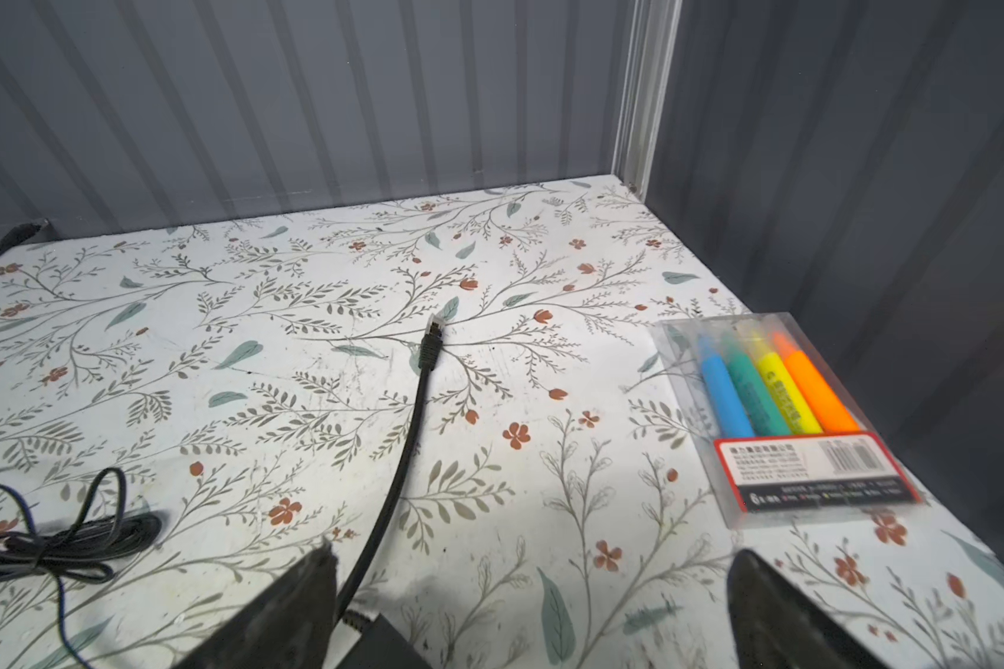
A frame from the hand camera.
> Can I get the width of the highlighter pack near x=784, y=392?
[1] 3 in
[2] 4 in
2
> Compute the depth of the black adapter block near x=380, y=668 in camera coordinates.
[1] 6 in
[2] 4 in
1
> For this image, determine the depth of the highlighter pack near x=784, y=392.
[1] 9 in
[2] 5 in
1
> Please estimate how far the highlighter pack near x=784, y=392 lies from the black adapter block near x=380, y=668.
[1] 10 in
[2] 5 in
1
